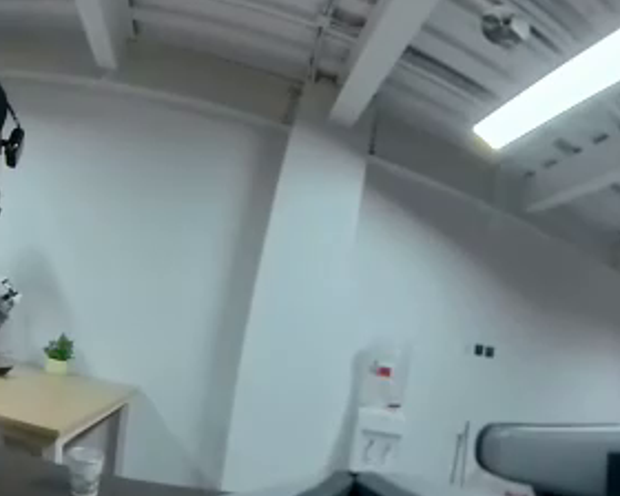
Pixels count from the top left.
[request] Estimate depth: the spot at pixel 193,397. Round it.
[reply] 171 centimetres
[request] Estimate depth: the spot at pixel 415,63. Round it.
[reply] 183 centimetres
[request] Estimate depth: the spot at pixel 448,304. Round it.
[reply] 222 centimetres
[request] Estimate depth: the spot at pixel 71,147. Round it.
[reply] 183 centimetres
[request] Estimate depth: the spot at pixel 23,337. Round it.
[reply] 153 centimetres
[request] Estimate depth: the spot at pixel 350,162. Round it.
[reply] 206 centimetres
